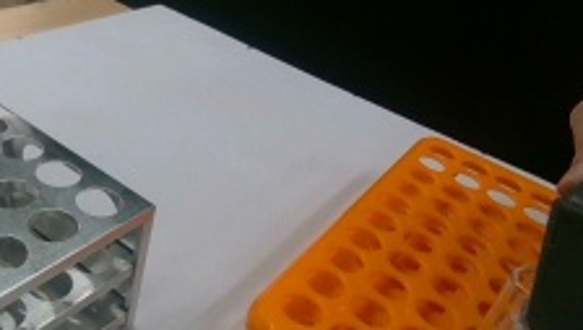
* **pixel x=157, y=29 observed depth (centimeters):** 57.8
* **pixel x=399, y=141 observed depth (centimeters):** 50.8
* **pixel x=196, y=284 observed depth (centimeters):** 29.6
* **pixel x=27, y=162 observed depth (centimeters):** 22.1
